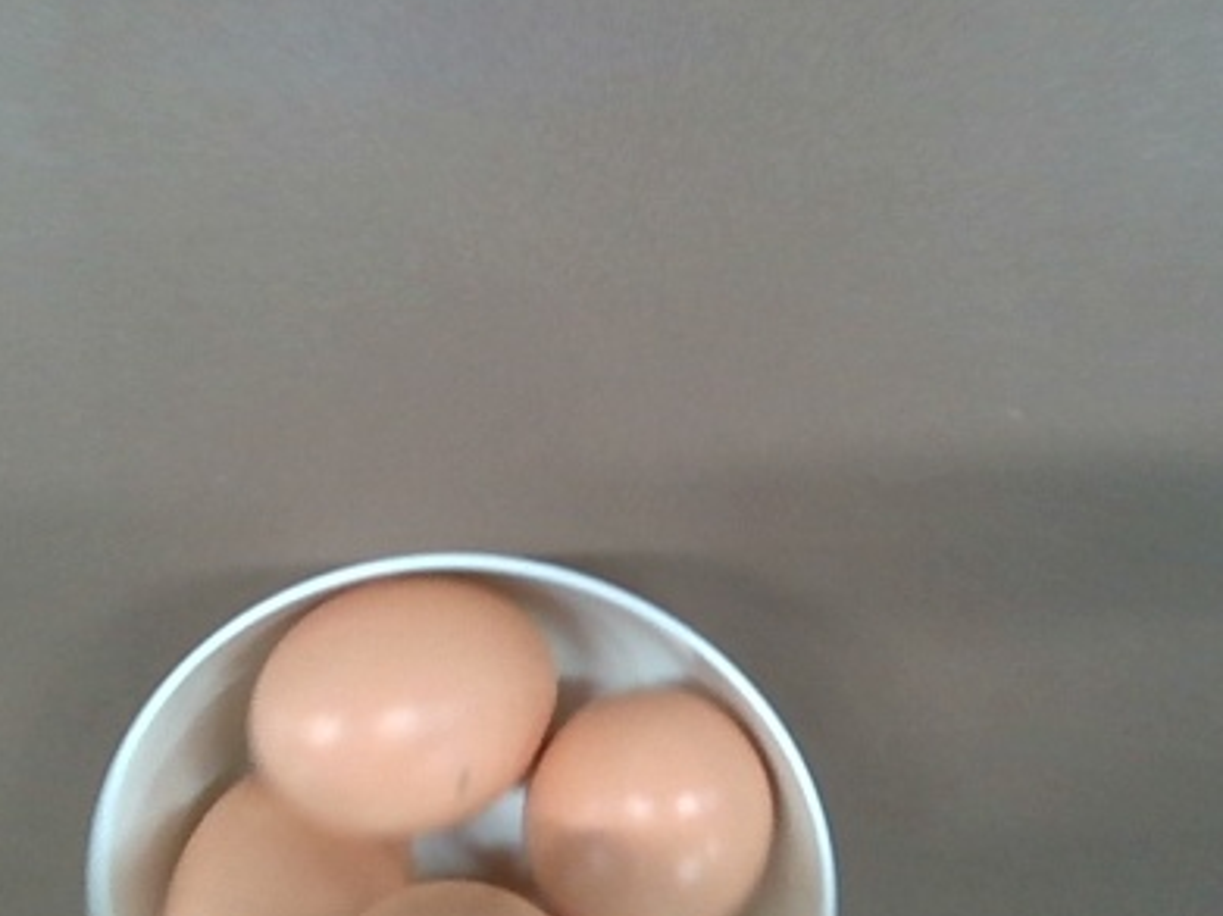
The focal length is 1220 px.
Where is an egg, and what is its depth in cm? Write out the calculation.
Location: (649, 792)
Edges: (527, 819), (774, 819)
Apparent size = 774 - 527 = 247 px
Real size ≈ 4.0 cm
Distance from the camera = focal length * real size / apparent size = 1220 * 4.0 / 247 = 19.8 cm
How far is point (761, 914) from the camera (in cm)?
20.5
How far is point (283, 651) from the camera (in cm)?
18.5
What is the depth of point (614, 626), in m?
0.202
